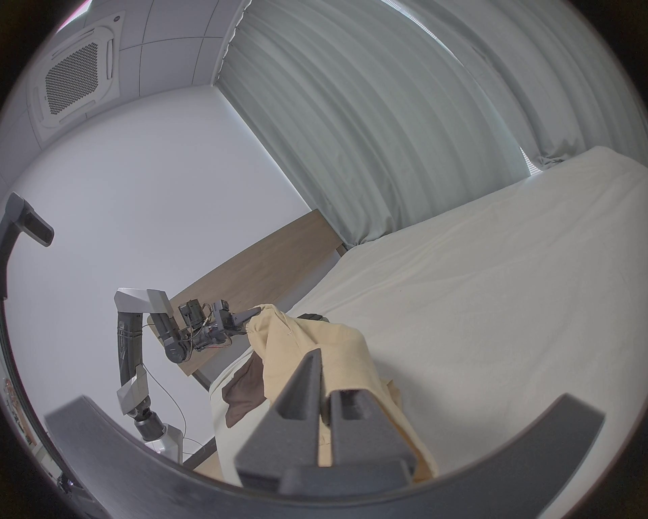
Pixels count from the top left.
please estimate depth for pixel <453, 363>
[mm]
Around 237 millimetres
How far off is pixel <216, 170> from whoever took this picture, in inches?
Around 45.9 inches
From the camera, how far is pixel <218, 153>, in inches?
Around 47.2 inches
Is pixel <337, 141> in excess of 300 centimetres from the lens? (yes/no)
No
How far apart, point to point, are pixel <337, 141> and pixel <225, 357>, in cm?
Around 157.3 centimetres
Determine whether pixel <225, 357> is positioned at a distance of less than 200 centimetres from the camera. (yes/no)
Yes
